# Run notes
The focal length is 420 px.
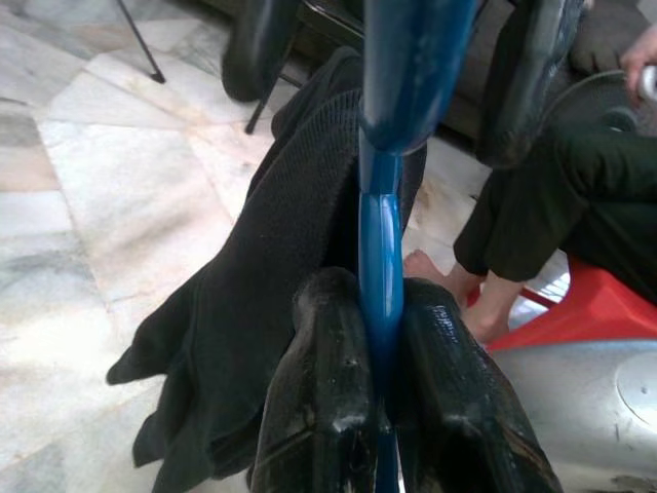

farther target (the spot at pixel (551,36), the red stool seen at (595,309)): The red stool seen at (595,309)
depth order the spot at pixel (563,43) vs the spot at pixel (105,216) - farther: The spot at pixel (105,216)
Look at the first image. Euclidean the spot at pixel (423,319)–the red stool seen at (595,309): 75.9 cm
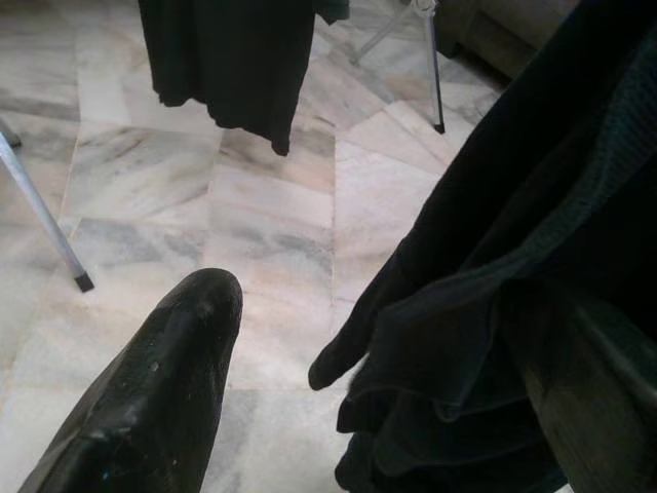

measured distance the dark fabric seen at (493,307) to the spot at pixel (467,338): 1.0 cm
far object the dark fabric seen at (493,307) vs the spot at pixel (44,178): The spot at pixel (44,178)
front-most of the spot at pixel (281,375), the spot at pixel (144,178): The spot at pixel (281,375)
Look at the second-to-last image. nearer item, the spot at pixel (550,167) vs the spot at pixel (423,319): The spot at pixel (423,319)
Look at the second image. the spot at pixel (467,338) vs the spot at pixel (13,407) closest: The spot at pixel (467,338)
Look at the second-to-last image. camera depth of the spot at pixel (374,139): 6.9 cm
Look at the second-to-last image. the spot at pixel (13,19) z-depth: 114.4 cm
